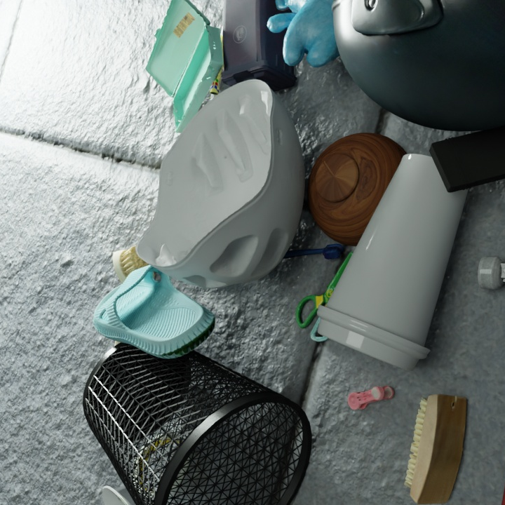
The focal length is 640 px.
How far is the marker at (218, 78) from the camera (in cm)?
101.5
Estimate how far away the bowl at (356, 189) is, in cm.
80.1
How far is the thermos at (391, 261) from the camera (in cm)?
72.0
